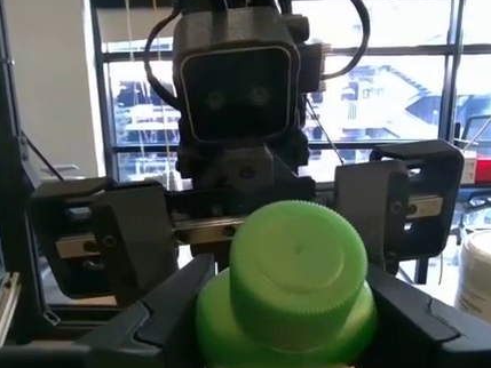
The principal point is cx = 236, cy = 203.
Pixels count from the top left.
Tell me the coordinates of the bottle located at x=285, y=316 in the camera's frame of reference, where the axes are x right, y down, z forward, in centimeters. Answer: 0.7, 1.9, 6.1
